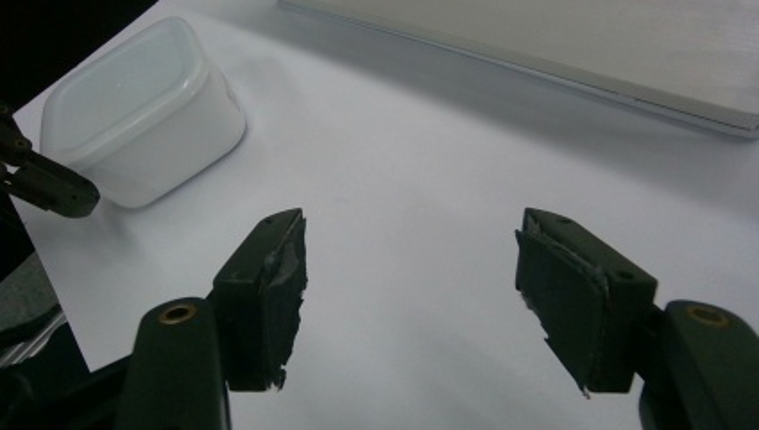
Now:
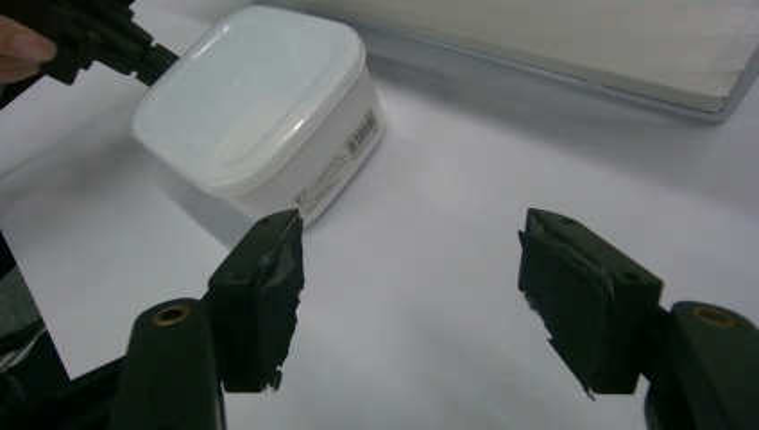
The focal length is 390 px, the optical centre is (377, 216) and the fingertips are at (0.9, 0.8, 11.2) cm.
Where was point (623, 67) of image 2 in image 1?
[655, 80]
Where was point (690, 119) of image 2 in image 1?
[723, 135]
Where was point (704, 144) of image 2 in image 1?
[736, 160]
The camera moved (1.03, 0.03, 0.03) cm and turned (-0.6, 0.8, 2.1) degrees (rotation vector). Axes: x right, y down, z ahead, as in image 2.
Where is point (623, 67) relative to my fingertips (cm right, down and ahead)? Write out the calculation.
In image 1: (655, 80)
Lens distortion: small
Corrected for the turn = (655, 80) rotated by (0.6, -0.8, -2.1) degrees = (643, 67)
Shift in x = 643 − 623 = 20 px
Pixels from centre = 643 − 377 = 266 px
Depth = (focal length × move right − pixels from centre × move ahead) ÷ shift = (390 × 1.03 − 266 × 0.03) ÷ 20 = (401.7 − 7.98) ÷ 20 = 393.72 ÷ 20 = 19.7 cm
Right of the camera ≈ 12.6 cm
Down from the camera ≈ -7.6 cm
From the fingertips = (right, down, depth) − fingertips = (12.6, -7.6, 19.7) − (0.9, 0.8, 11.2) = (11.7, -8.4, 8.5) cm
If I closed now, would that point be between the fingertips? no
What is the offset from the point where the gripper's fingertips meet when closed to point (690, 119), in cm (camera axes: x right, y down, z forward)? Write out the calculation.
In image 1: (723, 135)
Lens distortion: small
Corrected for the turn = (723, 135) rotated by (0.6, -0.8, -2.1) degrees = (711, 119)
Shift in x = 711 − 690 = 21 px
Pixels from centre = 711 − 377 = 334 px
Depth = (focal length × move right − pixels from centre × move ahead) ÷ shift = (390 × 1.03 − 334 × 0.03) ÷ 21 = (401.7 − 10.02) ÷ 21 = 391.68 ÷ 21 = 18.7 cm
Right of the camera ≈ 15.2 cm
Down from the camera ≈ -4.7 cm
From the fingertips = (right, down, depth) − fingertips = (15.2, -4.7, 18.7) − (0.9, 0.8, 11.2) = (14.3, -5.5, 7.5) cm
If I closed now, would that point be between the fingertips? no
